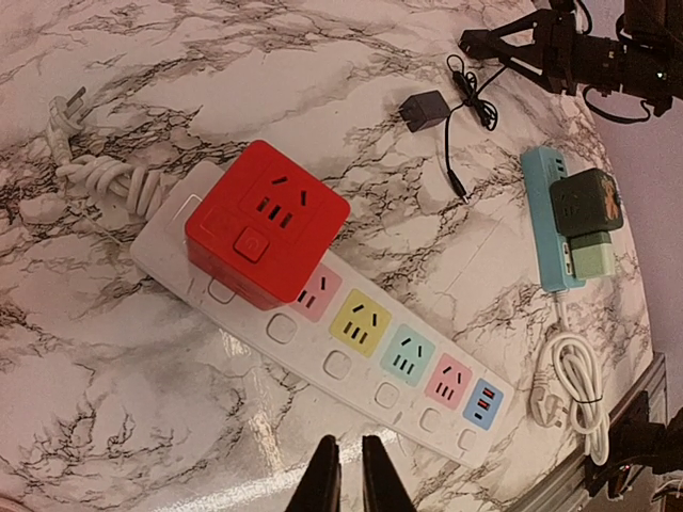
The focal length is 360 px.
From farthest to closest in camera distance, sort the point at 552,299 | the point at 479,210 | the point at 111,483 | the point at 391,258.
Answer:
the point at 552,299 → the point at 479,210 → the point at 391,258 → the point at 111,483

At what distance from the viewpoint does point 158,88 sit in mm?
231

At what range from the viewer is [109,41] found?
0.715 feet

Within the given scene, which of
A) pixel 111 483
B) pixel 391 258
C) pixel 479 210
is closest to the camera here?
pixel 111 483

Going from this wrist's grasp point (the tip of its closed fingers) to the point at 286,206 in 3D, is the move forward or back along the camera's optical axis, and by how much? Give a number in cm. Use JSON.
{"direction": "forward", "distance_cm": 6.9}

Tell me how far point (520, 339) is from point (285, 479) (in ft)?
0.812

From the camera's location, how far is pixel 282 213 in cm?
16.0

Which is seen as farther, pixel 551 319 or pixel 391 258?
pixel 551 319

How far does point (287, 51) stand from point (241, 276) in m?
0.230

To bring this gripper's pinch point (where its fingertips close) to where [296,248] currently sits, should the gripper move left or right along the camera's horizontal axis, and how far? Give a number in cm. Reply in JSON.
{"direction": "left", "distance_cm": 2.4}

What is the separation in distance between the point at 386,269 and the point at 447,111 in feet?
0.507

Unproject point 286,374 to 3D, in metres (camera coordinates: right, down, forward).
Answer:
(-0.042, 0.076, 0.234)

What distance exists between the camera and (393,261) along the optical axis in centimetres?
28.0

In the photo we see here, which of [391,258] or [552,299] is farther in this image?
[552,299]

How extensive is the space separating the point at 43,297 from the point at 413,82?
36.6 centimetres

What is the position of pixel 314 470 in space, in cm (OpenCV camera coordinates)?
(-0.8, 4.8, 7.3)

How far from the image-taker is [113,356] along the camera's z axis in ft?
0.634

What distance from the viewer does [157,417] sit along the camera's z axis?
197 mm

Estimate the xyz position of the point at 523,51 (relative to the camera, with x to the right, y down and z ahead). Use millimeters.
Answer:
(181, -218, 298)

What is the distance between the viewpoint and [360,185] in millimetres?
281

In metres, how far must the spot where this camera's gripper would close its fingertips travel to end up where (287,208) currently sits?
0.108

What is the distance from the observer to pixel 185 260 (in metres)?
0.194

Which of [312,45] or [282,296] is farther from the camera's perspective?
[312,45]

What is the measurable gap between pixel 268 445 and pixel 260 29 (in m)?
0.340

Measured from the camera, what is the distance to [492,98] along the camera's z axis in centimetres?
37.1

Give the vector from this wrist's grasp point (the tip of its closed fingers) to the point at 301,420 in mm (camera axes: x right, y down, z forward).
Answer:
(-33, 56, 139)

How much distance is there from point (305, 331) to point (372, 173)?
143 mm
